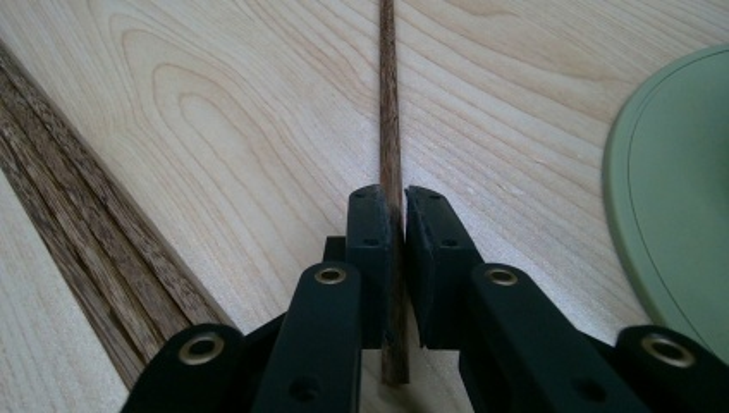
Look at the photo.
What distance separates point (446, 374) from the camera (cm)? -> 8.9 centimeters
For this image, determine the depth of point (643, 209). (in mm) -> 110 millimeters
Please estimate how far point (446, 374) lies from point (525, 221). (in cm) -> 5.3 centimeters
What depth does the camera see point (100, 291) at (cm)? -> 10.7 centimeters
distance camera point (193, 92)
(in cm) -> 14.4 centimeters
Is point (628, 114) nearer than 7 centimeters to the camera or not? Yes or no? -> no
